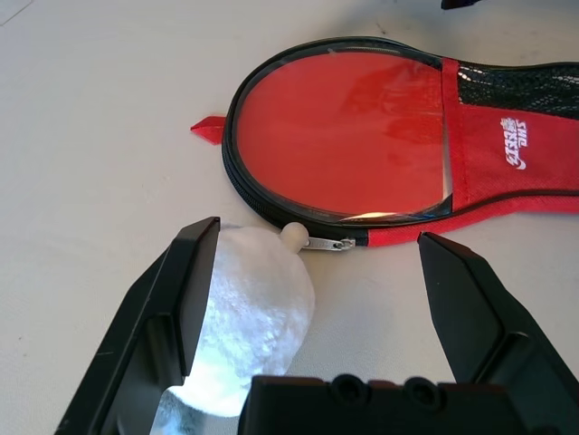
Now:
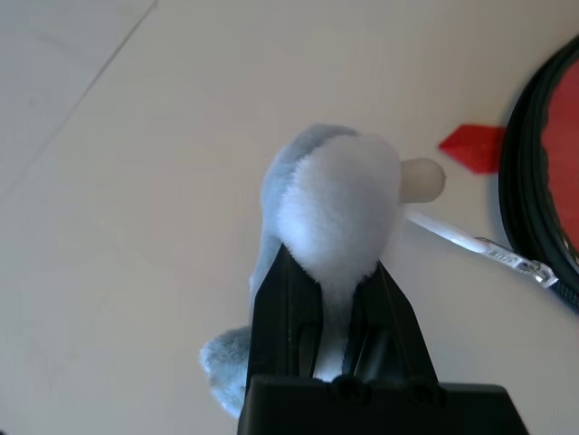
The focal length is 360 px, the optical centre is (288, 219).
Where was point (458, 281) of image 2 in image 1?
[189, 215]
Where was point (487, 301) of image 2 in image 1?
hidden
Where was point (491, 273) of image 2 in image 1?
[210, 207]
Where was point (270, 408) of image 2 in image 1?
on the gripper
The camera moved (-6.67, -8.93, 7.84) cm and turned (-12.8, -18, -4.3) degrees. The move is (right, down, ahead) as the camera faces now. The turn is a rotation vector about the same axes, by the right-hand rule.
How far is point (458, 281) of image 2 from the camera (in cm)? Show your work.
In image 1: (189, 215)
Lens distortion: small
Corrected for the turn = (189, 215) rotated by (12.8, 18, 4.3) degrees = (307, 131)
Parallax in x = 307 - 458 = -151 px
Pixels from centre = 307 - 288 = 19 px
Depth = (focal length * move right - pixels from centre * move ahead) / parallax = (360 * (-6.67) - 19 * 7.84) / (-151) = (-2401.2 - 148.96) / (-151) = -2550.16 / (-151) = 16.9 cm
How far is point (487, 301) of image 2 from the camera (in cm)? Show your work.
In image 1: hidden, so can't triangulate
Depth by eye ~ 16.2 cm
